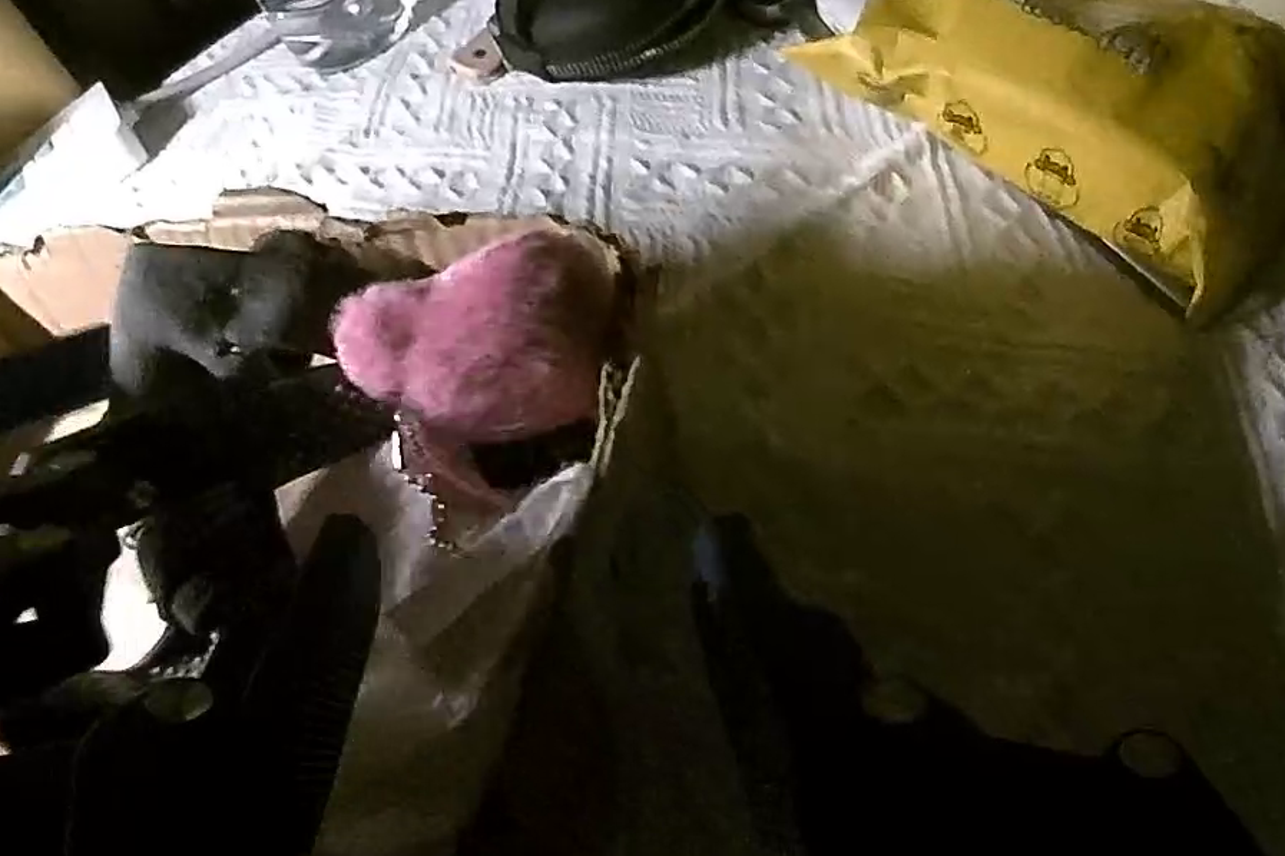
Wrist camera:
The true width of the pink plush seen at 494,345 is 1.4 inches.
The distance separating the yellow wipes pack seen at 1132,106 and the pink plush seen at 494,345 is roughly 6.5 inches.
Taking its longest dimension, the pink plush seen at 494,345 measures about 1.9 inches.
